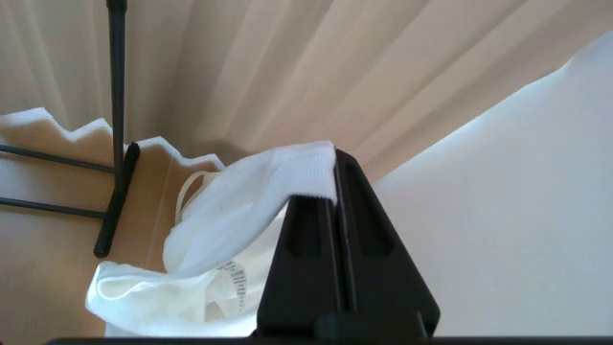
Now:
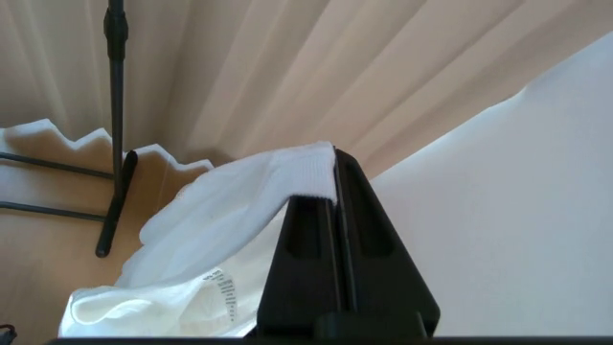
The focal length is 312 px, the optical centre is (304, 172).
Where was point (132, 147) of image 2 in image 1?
[134, 139]
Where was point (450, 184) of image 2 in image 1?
[482, 171]
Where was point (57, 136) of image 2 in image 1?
[54, 126]
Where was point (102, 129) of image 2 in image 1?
[102, 120]
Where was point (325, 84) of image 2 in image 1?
[346, 60]
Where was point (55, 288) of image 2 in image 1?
[48, 292]
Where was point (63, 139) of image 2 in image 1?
[60, 129]
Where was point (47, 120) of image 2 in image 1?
[42, 109]
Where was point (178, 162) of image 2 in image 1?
[183, 156]
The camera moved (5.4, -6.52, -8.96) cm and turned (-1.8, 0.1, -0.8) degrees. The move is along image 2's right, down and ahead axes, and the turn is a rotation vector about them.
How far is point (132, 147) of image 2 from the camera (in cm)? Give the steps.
Same point in image 1: (134, 139)
Lens distortion: small
With the camera's turn undone = (134, 139) rotated by (1.8, -0.1, 0.8) degrees = (133, 127)
Disparity in y = 127 − 147 = -20 px
Pixels from centre = 127 − 172 = -45 px
Depth = (focal length × move down − pixels from centre × move ahead) / disparity = (312 × (-6.52) − (-45) × (-8.96)) / (-20) = (-2034.24 − 403.2) / (-20) = -2437.44 / (-20) = 121.9 cm
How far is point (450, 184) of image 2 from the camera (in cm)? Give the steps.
Same point in image 1: (482, 171)
Lens distortion: small
With the camera's turn undone = (482, 171) rotated by (1.8, -0.1, 0.8) degrees = (481, 164)
Disparity in x = 481 − 450 = 31 px
Pixels from centre = 481 − 304 = 177 px
Depth = (focal length × move right − pixels from centre × move ahead) / disparity = (312 × 5.4 − 177 × (-8.96)) / 31 = (1684.8 − (-1585.92)) / 31 = 3270.72 / 31 = 105.5 cm
